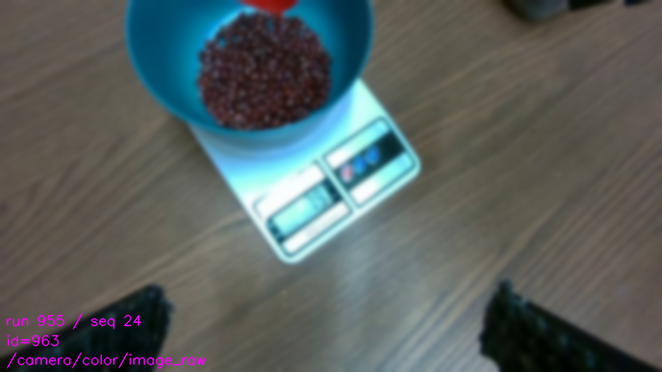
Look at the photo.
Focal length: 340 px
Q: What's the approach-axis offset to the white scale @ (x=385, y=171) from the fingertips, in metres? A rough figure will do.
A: 0.21
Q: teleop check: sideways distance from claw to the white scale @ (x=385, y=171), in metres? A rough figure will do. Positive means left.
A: -0.05
